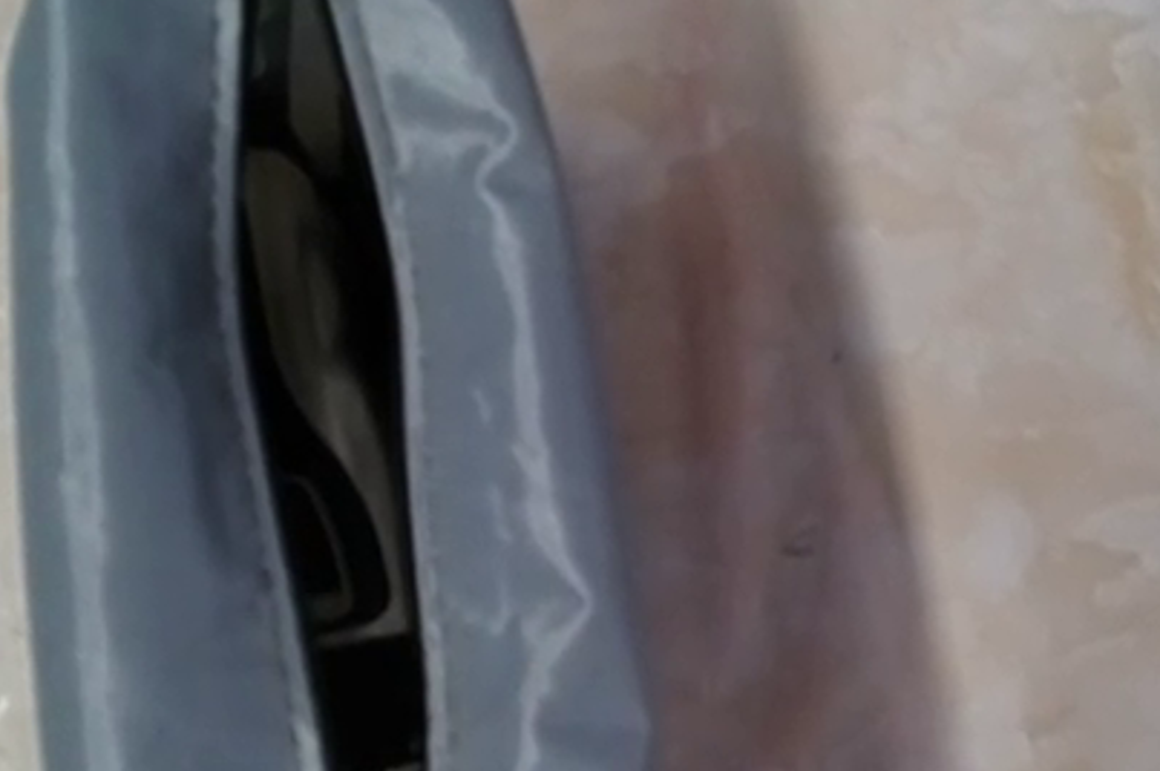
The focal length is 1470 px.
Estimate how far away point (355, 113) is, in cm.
17.5
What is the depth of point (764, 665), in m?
0.259
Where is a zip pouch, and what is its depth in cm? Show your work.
Pixel: (346, 735)
Endpoints: (25, 512), (604, 456)
Size in the image = √((604 - 25)² + (512 - 456)²) = 582 px
Real size ≈ 7.3 cm
Distance from the camera = focal length × real size / size in the image = 1470 × 7.3 / 582 = 18.4 cm
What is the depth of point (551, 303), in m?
0.175
